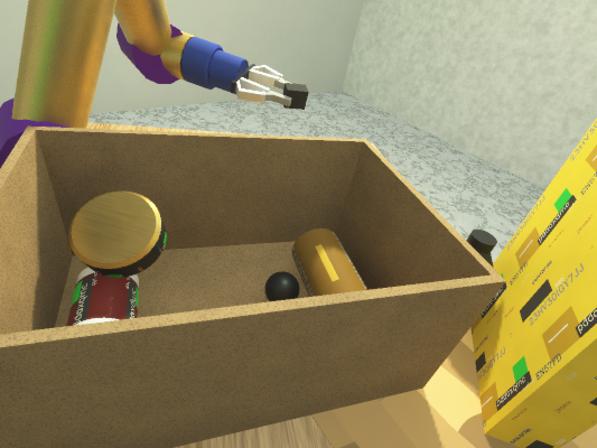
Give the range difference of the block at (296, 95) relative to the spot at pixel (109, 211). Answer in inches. roughly 8.8 in
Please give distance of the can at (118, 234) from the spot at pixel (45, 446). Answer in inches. roughly 6.9 in
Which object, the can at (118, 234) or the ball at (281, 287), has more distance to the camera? the ball
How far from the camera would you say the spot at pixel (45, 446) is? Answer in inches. roughly 9.3 in
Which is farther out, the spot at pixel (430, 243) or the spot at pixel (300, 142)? the spot at pixel (300, 142)
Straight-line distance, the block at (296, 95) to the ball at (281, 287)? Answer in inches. roughly 12.7 in
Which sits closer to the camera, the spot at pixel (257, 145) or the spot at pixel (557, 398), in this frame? the spot at pixel (557, 398)
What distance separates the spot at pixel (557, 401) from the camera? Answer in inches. roughly 11.9 in
